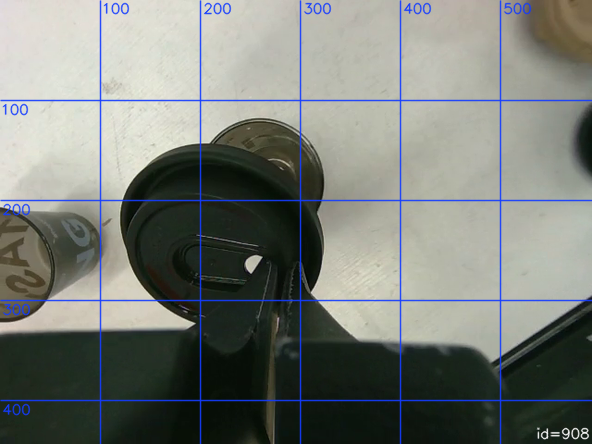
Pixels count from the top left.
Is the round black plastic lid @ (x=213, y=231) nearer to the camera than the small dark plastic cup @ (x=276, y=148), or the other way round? round black plastic lid
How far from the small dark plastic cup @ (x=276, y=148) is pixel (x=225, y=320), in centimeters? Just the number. 18.2
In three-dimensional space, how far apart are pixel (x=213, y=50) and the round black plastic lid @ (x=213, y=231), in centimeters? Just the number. 25.7
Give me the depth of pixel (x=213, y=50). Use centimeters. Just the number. 33.2
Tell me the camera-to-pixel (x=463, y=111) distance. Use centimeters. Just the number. 32.8
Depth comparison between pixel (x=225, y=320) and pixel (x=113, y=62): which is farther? pixel (x=113, y=62)
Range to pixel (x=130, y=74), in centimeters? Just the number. 33.8
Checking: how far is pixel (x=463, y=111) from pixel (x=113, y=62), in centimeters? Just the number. 32.7
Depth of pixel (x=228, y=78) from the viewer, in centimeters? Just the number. 33.4
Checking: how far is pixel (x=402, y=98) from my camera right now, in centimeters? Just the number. 32.9
